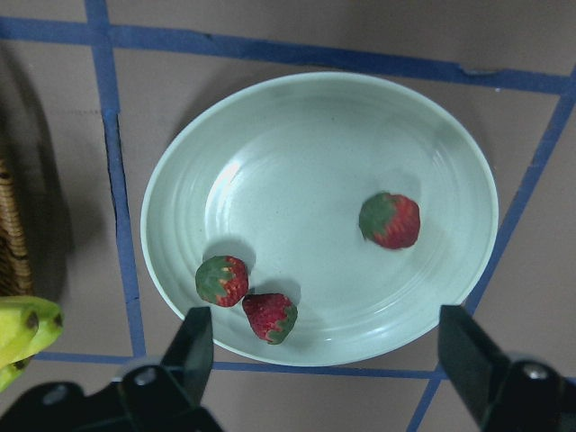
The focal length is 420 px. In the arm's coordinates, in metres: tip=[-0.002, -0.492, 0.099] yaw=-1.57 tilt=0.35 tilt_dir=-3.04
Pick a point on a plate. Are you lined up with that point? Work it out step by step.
Plate: pixel (265, 182)
Going straight down, the gripper lands at: (311, 194)
Gap right in the image ≈ -0.026 m
Gap up in the image ≈ 0.009 m
Image right, in the arm's axes = (cos(yaw), sin(yaw)) = (cos(-1.57), sin(-1.57)) = (0.001, -1.000)
Image up, in the arm's axes = (-sin(yaw), cos(yaw)) = (1.000, 0.001)
Move = gap right × image right + gap up × image up = -0.026 × (0.001, -1.000) + 0.009 × (1.000, 0.001) = (0.009, 0.026) m
Target = tip + move = (-0.002, -0.492) + (0.009, 0.026) = (0.007, -0.466) m
Distance to move = √(0.009² + 0.026²) = 0.028 m
Lined up (within 0.02 m)? 0.028 ≥ 0.02, so no
